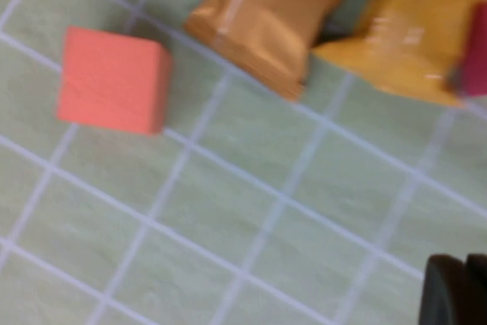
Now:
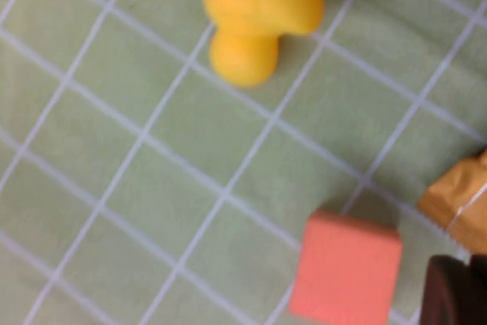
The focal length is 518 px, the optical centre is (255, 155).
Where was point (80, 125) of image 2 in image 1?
out of view
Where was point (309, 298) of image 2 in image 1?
[78, 105]
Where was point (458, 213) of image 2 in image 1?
[220, 32]
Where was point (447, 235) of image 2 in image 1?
[214, 59]
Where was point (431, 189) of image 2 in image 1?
[195, 13]
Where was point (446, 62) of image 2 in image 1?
out of view
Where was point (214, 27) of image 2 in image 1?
out of view
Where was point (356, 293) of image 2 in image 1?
[123, 98]
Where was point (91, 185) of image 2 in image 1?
out of view
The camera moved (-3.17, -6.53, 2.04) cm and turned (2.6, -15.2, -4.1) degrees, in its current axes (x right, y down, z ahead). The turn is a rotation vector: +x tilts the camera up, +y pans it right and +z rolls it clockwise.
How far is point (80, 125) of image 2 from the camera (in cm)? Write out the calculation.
Same point in image 1: out of view, so can't triangulate
Estimated depth: about 24.4 cm
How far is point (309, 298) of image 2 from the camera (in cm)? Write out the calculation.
Same point in image 1: (78, 105)
Lens distortion: small
With the camera's turn undone = (78, 105) rotated by (-2.6, 15.2, 4.1) degrees = (225, 124)
Disparity in y = 124 - 298 = -174 px
Pixels from centre = 124 - 155 = -31 px
Depth = (focal length * move down - pixels from centre * move ahead) / disparity = (518 * (-6.53) - (-31) * 2.04) / (-174) = (-3382.54 - (-63.24)) / (-174) = -3319.3 / (-174) = 19.1 cm
